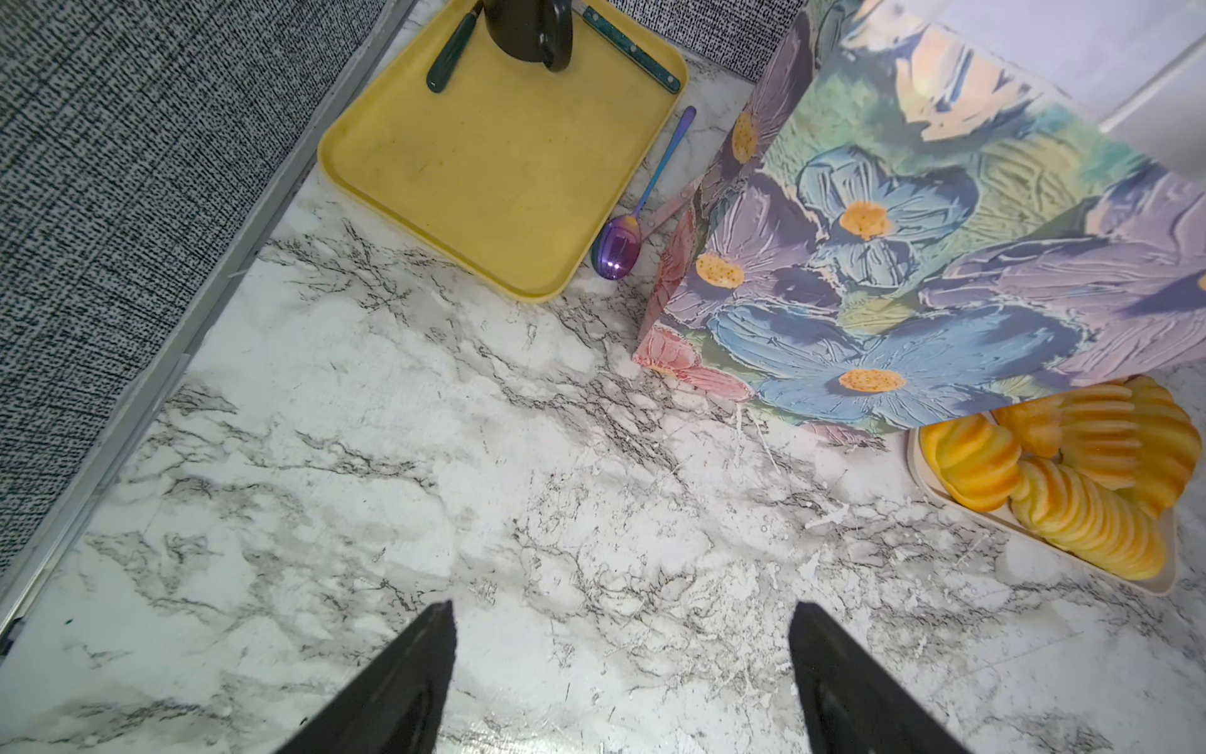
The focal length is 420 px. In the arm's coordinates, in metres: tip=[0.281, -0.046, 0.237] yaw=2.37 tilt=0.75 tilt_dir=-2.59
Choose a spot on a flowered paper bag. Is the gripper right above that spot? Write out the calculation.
Flowered paper bag: at (927, 257)
Going straight down, the gripper lands at: (546, 538)
Error right in the picture ≈ 0.139 m
Error up in the picture ≈ 0.117 m
Picture right, in the arm's axes = (cos(yaw), sin(yaw)) = (cos(2.37), sin(2.37)) = (-0.717, 0.697)
Picture up, in the arm's axes = (-sin(yaw), cos(yaw)) = (-0.697, -0.717)
Move = error right * picture right + error up * picture up = 0.139 * (-0.717, 0.697) + 0.117 * (-0.697, -0.717) = (-0.181, 0.013) m
New position = tip + move = (0.281, -0.046) + (-0.181, 0.013) = (0.100, -0.033) m
Length of the move = sqrt((-0.181)^2 + 0.013^2) = 0.181 m
Lined up (within 0.02 m)? 0.181 >= 0.02, so no
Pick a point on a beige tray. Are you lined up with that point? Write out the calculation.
Beige tray: at (919, 467)
Going straight down, the gripper lands at: (546, 538)
Error right in the picture ≈ 0.332 m
Error up in the picture ≈ 0.053 m
Picture right, in the arm's axes = (cos(yaw), sin(yaw)) = (cos(2.37), sin(2.37)) = (-0.717, 0.697)
Picture up, in the arm's axes = (-sin(yaw), cos(yaw)) = (-0.697, -0.717)
Move = error right * picture right + error up * picture up = 0.332 * (-0.717, 0.697) + 0.053 * (-0.697, -0.717) = (-0.275, 0.193) m
New position = tip + move = (0.281, -0.046) + (-0.275, 0.193) = (0.006, 0.147) m
Length of the move = sqrt((-0.275)^2 + 0.193^2) = 0.336 m
Lined up (within 0.02 m)? 0.336 >= 0.02, so no
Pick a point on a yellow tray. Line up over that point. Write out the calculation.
Yellow tray: at (500, 163)
Going straight down, the gripper lands at: (546, 538)
Error right in the picture ≈ -0.053 m
Error up in the picture ≈ 0.295 m
Picture right, in the arm's axes = (cos(yaw), sin(yaw)) = (cos(2.37), sin(2.37)) = (-0.717, 0.697)
Picture up, in the arm's axes = (-sin(yaw), cos(yaw)) = (-0.697, -0.717)
Move = error right * picture right + error up * picture up = -0.053 * (-0.717, 0.697) + 0.295 * (-0.697, -0.717) = (-0.168, -0.248) m
New position = tip + move = (0.281, -0.046) + (-0.168, -0.248) = (0.113, -0.294) m
Length of the move = sqrt((-0.168)^2 + (-0.248)^2) = 0.300 m
Already lined up (within 0.02 m)? 0.300 >= 0.02, so no
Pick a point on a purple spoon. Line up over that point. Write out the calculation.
Purple spoon: at (617, 242)
Going straight down, the gripper lands at: (546, 538)
Error right in the picture ≈ 0.051 m
Error up in the picture ≈ 0.226 m
Picture right, in the arm's axes = (cos(yaw), sin(yaw)) = (cos(2.37), sin(2.37)) = (-0.717, 0.697)
Picture up, in the arm's axes = (-sin(yaw), cos(yaw)) = (-0.697, -0.717)
Move = error right * picture right + error up * picture up = 0.051 * (-0.717, 0.697) + 0.226 * (-0.697, -0.717) = (-0.194, -0.126) m
New position = tip + move = (0.281, -0.046) + (-0.194, -0.126) = (0.087, -0.172) m
Length of the move = sqrt((-0.194)^2 + (-0.126)^2) = 0.231 m
Already lined up (within 0.02 m)? 0.231 >= 0.02, so no
